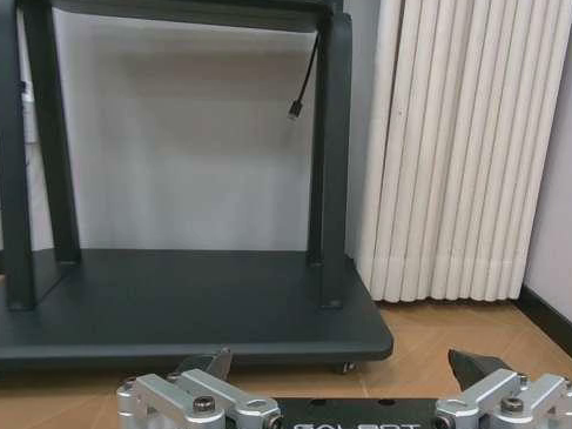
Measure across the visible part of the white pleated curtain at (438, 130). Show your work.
Physical span ≈ 36.9 cm
Endpoints: (370, 124), (549, 140)
Span in the image = √((549 − 370)² + (140 − 124)²) = 180 px
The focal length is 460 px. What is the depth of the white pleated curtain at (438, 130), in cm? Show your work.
Distance = focal length × physical span ÷ span in the image = 460 × 36.9 ÷ 180 = 94.3 cm
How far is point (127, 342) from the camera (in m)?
0.689
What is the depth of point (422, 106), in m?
0.887
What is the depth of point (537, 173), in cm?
95.1
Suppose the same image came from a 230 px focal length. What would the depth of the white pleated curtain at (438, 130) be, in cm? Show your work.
Distance = focal length × physical span ÷ span in the image = 230 × 36.9 ÷ 180 = 47.1 cm
